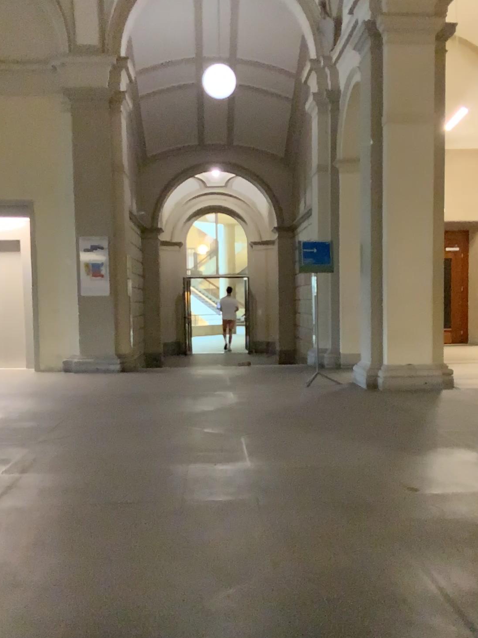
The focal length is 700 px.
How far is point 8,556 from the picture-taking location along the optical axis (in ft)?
9.74

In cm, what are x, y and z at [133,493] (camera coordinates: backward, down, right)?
(-385, 97, -59)

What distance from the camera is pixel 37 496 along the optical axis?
12.5ft

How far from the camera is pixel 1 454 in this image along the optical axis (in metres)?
4.79

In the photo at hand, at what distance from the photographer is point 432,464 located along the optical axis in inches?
172

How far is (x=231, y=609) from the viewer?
241cm

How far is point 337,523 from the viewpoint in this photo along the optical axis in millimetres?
3286

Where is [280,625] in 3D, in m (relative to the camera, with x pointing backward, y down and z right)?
(-2.27, 1.01, 0.14)

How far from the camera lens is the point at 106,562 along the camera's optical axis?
2.86m

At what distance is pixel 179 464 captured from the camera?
177 inches

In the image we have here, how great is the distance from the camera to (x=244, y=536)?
10.3ft

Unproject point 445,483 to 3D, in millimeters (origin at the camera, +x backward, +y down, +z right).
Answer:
(-3920, 942, 1179)
